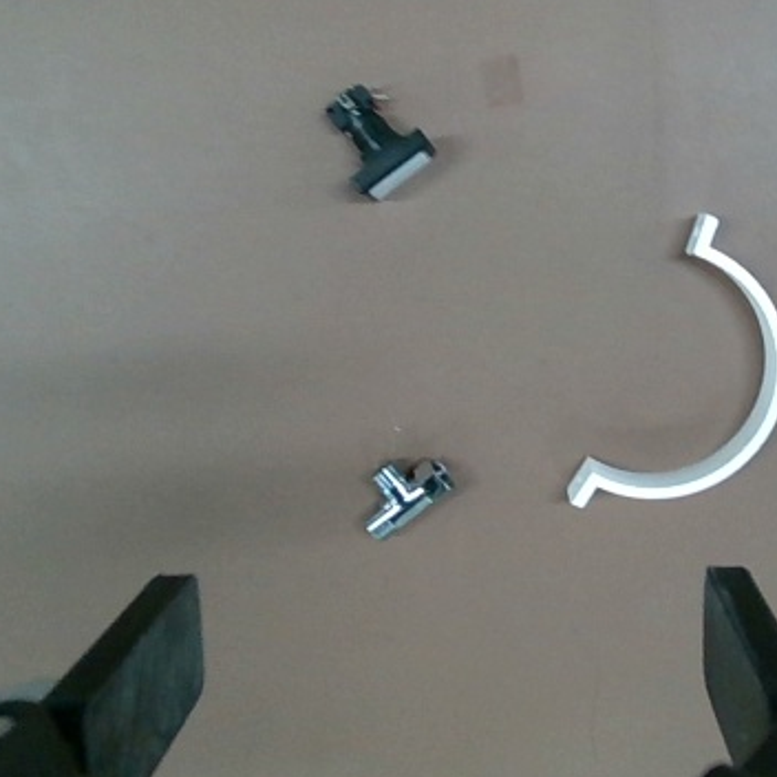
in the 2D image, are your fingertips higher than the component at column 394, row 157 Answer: no
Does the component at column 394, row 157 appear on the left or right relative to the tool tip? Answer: left
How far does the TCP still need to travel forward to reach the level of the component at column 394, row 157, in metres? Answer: 0.337
